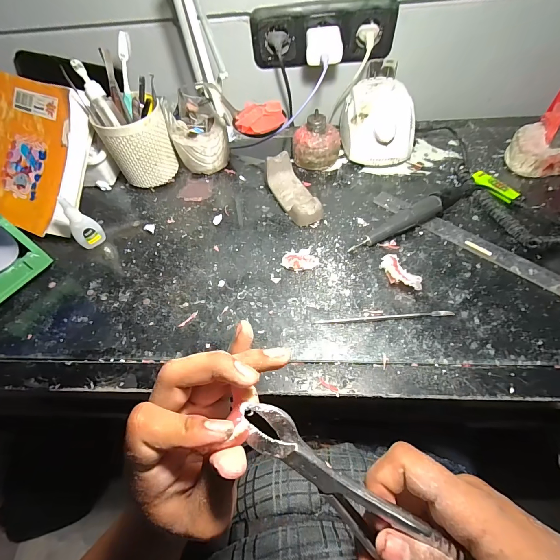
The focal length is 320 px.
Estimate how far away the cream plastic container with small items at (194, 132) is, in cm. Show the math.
Opposite edges: (179, 90), (216, 172)
True size across the view ≈ 14.7 cm
Size in pixels = √((216 - 179)² + (172 - 90)²) = 90 px
Distance = focal length × true size / size in pixels = 320 × 14.7 / 90 = 52.3 cm
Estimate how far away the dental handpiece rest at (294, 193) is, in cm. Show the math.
Opposite edges: (268, 157), (313, 224)
True size across the view ≈ 12.1 cm
Size in pixels = √((313 - 268)² + (224 - 157)²) = 81 px
Distance = focal length × true size / size in pixels = 320 × 12.1 / 81 = 47.8 cm
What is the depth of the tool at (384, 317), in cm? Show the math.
Opposite edges: (313, 322), (453, 313)
True size across the view ≈ 16.2 cm
Size in pixels = √((453 - 313)² + (322 - 313)²) = 140 px
Distance = focal length × true size / size in pixels = 320 × 16.2 / 140 = 37.0 cm
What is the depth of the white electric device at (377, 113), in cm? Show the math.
Opposite edges: (377, 59), (377, 167)
True size across the view ≈ 17.9 cm
Size in pixels = 167 - 59 = 108 px
Distance = focal length × true size / size in pixels = 320 × 17.9 / 108 = 53.0 cm
